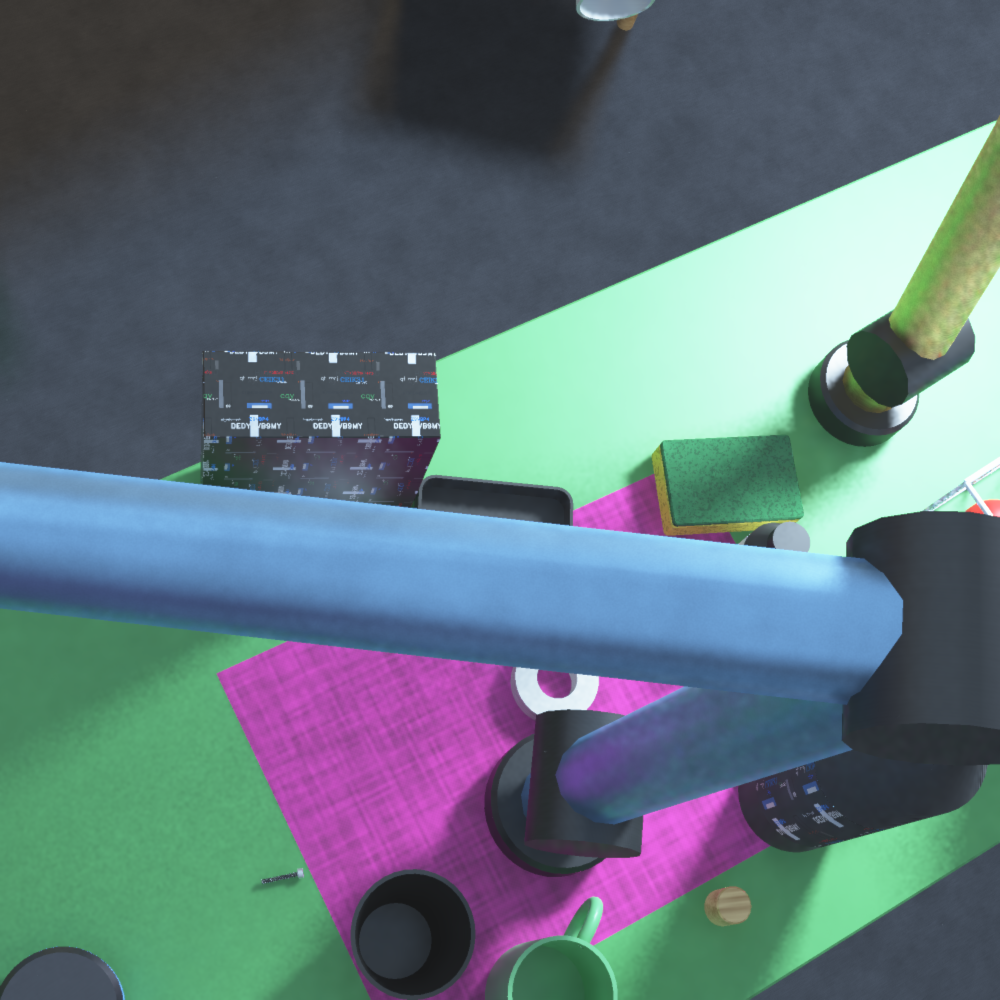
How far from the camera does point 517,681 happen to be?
115.8 cm

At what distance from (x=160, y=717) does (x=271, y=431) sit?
273mm

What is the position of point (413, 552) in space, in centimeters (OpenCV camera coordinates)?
(-3.5, 2.1, 61.2)

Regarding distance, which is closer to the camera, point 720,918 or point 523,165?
point 720,918

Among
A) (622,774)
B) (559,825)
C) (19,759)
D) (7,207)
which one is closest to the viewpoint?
(622,774)

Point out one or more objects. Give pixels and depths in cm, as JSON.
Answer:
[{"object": "cylinder", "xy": [727, 906], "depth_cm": 112.2}, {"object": "cup", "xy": [412, 934], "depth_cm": 109.8}]

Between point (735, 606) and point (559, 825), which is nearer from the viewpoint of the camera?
point (735, 606)

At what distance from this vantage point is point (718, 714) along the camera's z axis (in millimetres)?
774

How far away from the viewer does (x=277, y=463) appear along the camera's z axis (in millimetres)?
1014

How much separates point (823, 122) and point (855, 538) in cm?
200.9

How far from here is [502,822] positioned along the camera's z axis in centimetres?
110.5

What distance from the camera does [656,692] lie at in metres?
1.196

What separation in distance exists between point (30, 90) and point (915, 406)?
1.518 meters

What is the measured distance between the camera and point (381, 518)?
2.040 feet

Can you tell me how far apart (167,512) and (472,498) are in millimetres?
610

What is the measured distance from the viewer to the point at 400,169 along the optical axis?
2326mm

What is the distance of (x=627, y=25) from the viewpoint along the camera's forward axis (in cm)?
247.7

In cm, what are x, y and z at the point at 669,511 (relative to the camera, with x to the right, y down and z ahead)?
(13.7, 0.9, 122.3)
